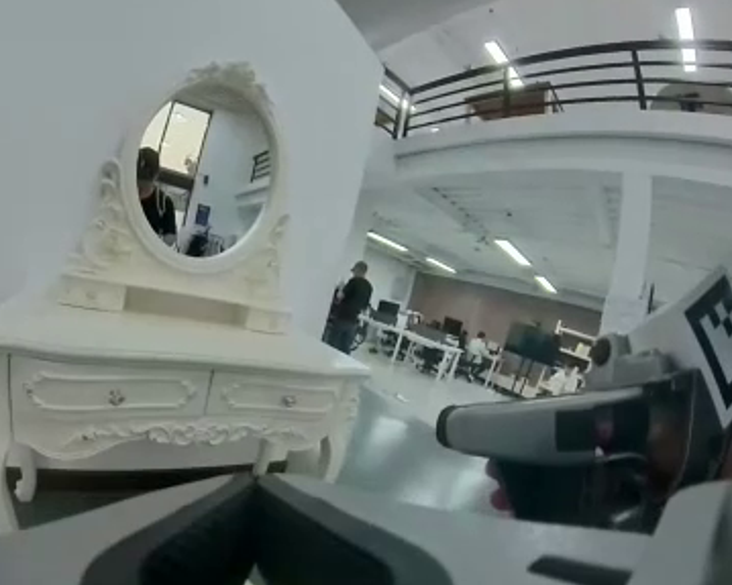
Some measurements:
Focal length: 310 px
| distance the surface at (92, 72) to the surface at (310, 429) | 1201 millimetres |
| dressing table (x, y) | (168, 392) |
